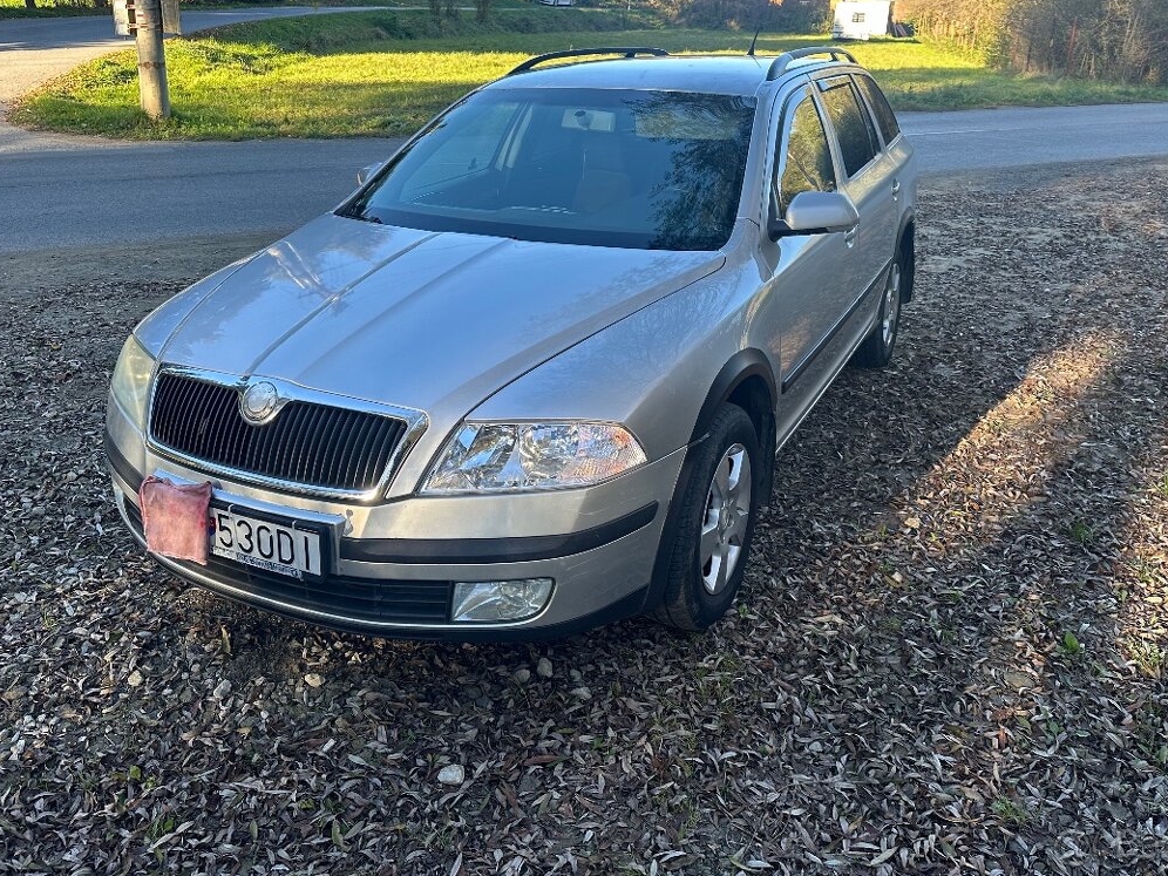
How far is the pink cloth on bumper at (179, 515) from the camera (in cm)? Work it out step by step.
Edges: (171, 480), (171, 558)
True span ≈ 22.0 cm
Apparent span = 558 - 480 = 78 px
Focal length ≈ 1030 px
Distance from the camera = focal length × true span / apparent span = 1030 × 22.0 / 78 = 290.5 cm
